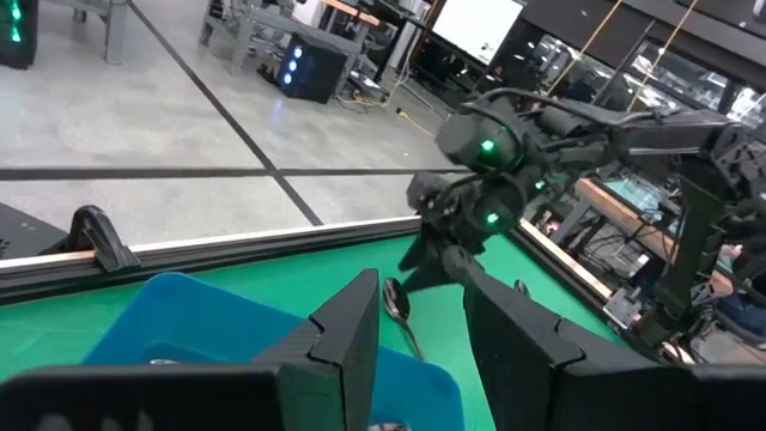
Prompt: To line the hand up with the dark blue bin seen at (x=189, y=323), how far left or right, and how far up or down? Measure in inches. Reply in plain English.
Response: Move 6.3 inches to the left and 4.7 inches down to align with the dark blue bin seen at (x=189, y=323).

Prompt: Would a 9.4 inches advance of the TCP along its approach vector fall short of the dark blue bin seen at (x=189, y=323)? (Y/N)
Response: N.

